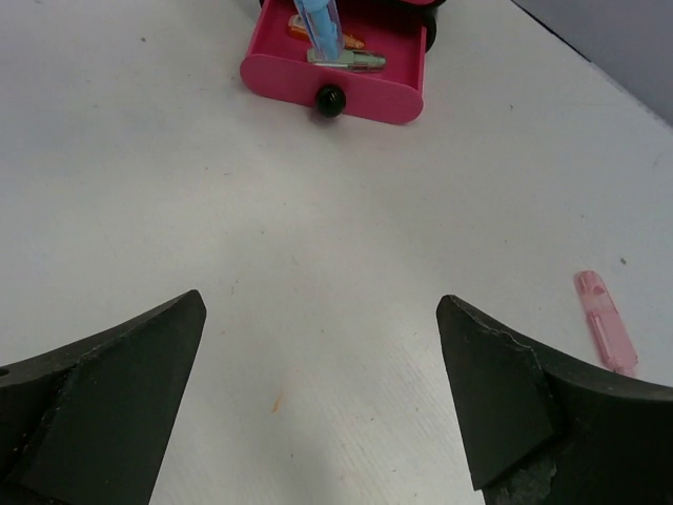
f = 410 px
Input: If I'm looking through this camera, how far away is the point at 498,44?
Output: 52.5 cm, roughly.
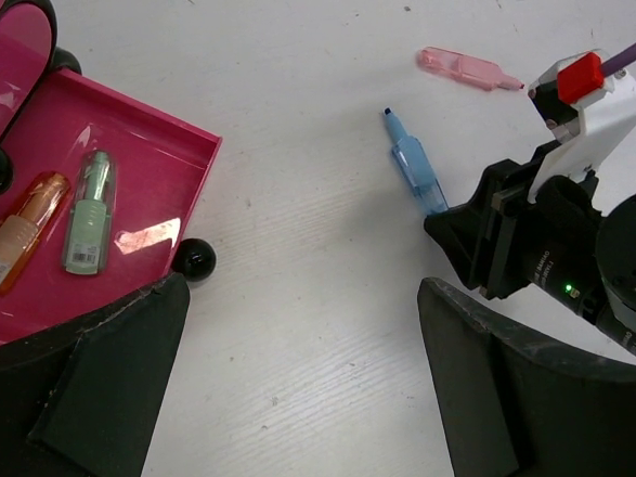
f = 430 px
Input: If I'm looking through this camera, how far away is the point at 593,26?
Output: 48.2 cm, roughly.
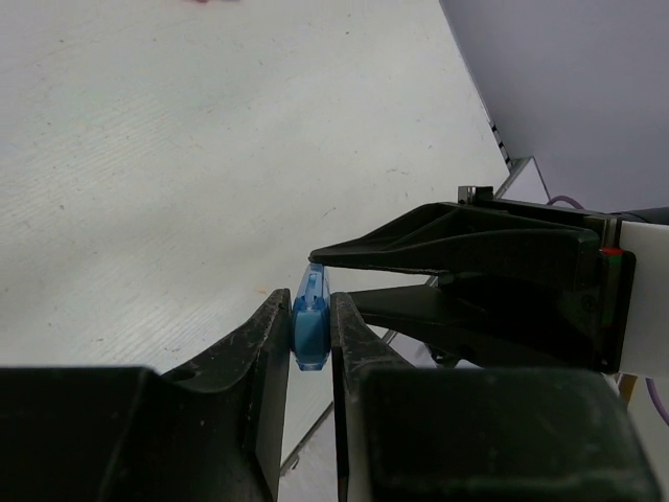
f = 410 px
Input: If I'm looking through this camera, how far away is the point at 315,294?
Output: 14.8 cm, roughly.
